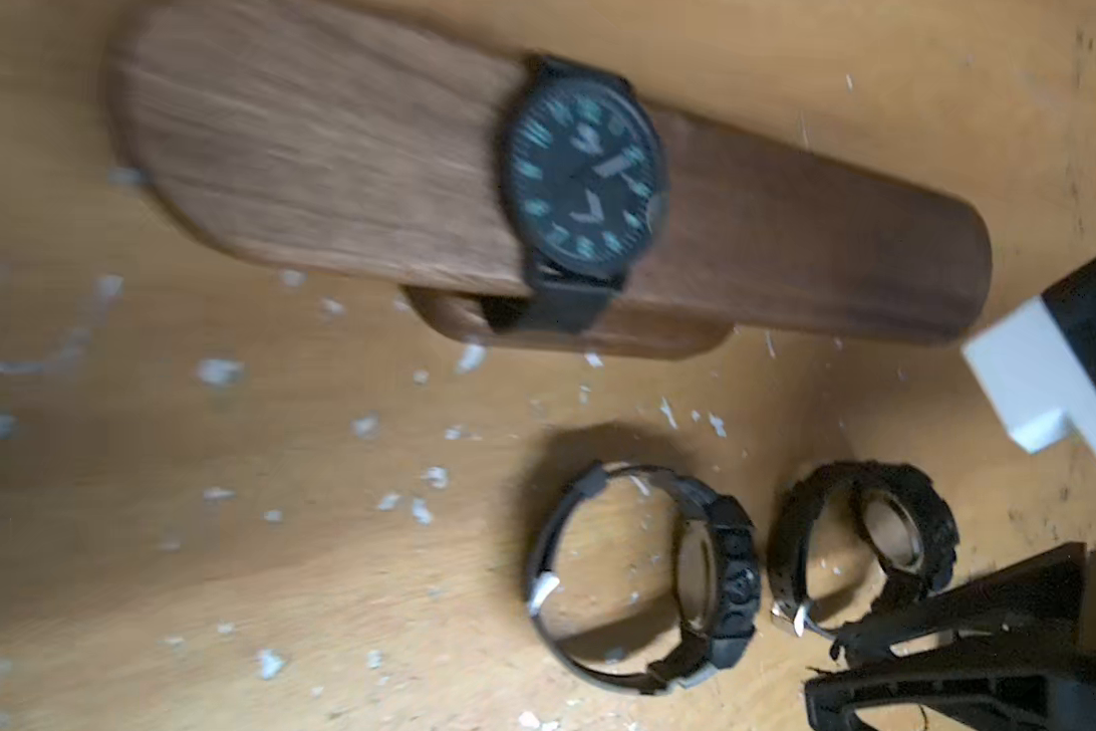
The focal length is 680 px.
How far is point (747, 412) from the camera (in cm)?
29.0
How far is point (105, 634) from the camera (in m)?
0.176
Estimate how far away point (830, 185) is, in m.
0.200
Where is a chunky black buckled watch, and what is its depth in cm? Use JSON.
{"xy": [718, 575], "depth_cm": 22.3}
